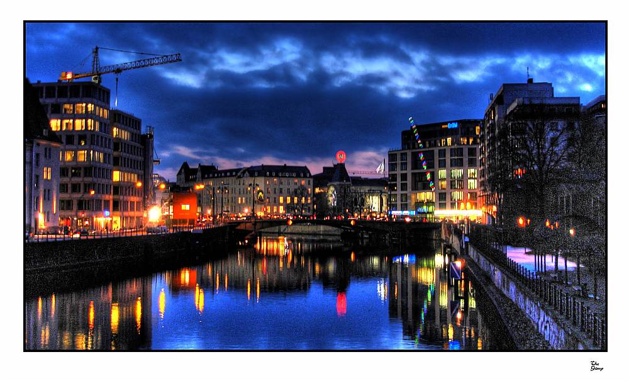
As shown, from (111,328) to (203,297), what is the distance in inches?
637

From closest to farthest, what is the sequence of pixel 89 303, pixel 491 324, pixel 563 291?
pixel 563 291, pixel 491 324, pixel 89 303

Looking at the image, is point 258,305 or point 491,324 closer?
point 491,324

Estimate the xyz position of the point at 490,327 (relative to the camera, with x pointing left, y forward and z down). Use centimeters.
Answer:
(-1112, 4147, 864)

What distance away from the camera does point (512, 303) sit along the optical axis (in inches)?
1554

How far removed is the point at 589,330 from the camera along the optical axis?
75.9 feet

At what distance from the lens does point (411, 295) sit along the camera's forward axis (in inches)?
2350

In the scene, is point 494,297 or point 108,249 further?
point 108,249

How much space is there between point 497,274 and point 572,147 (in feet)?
96.7

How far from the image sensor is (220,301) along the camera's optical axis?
57125 millimetres

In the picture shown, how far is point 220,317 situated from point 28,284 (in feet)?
67.6

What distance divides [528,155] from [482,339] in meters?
38.7

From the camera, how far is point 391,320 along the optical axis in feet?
155

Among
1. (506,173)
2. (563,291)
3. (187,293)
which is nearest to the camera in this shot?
(563,291)

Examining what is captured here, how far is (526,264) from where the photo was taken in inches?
1874

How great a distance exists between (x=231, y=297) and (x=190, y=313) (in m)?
10.3

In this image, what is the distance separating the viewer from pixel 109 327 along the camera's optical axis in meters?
43.7

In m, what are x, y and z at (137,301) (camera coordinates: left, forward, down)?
(14.73, 54.75, 9.26)

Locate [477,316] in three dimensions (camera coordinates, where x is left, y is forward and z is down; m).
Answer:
(-11.47, 46.44, 8.87)

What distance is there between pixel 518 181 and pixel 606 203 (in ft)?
151

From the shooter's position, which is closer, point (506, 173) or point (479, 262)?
point (479, 262)

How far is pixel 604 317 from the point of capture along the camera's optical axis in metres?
24.3

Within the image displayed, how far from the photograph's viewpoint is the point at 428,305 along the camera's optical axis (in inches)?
2131
